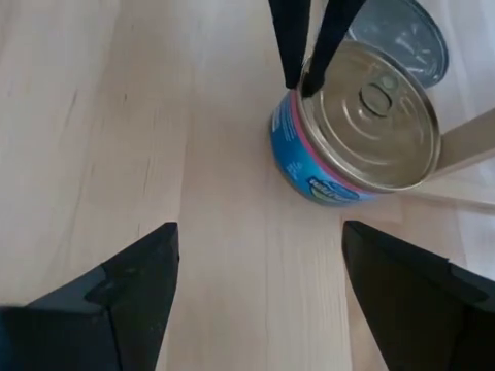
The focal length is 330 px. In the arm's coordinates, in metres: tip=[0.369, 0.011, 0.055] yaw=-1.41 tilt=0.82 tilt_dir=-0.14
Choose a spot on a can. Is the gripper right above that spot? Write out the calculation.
Can: pixel (355, 134)
Where the gripper would land: (214, 270)
Gap right in the image ≈ 0.057 m
Gap up in the image ≈ 0.061 m
Image right, in the arm's axes = (cos(yaw), sin(yaw)) = (cos(-1.41), sin(-1.41)) = (0.160, -0.987)
Image up, in the arm's axes = (-sin(yaw), cos(yaw)) = (0.987, 0.160)
Move = gap right × image right + gap up × image up = 0.057 × (0.160, -0.987) + 0.061 × (0.987, 0.160) = (0.069, -0.046) m
New position = tip + move = (0.369, 0.011) + (0.069, -0.046) = (0.438, -0.035) m
Length of the move = √(0.069² + (-0.046)²) = 0.083 m
Lined up (within 0.02 m)? 0.083 ≥ 0.02, so no
